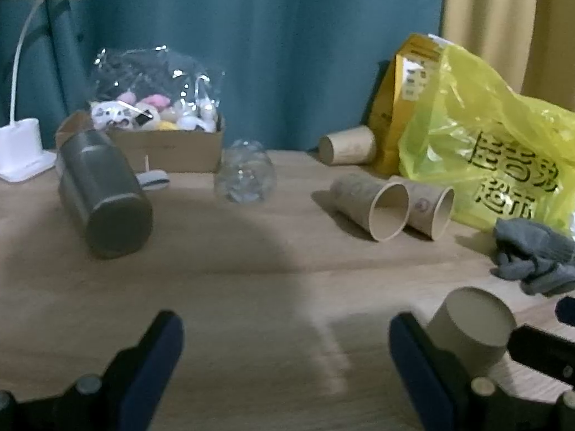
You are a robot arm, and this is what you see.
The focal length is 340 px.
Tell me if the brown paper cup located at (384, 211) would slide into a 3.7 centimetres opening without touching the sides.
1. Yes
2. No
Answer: 2.
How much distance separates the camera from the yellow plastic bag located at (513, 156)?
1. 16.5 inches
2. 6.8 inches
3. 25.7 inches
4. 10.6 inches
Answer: 1.
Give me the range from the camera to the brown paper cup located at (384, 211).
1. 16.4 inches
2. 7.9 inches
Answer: 1.
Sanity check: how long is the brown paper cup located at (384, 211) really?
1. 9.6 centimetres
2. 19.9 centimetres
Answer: 1.
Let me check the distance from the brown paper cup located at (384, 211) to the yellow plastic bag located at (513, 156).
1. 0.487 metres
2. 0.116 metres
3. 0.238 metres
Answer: 3.
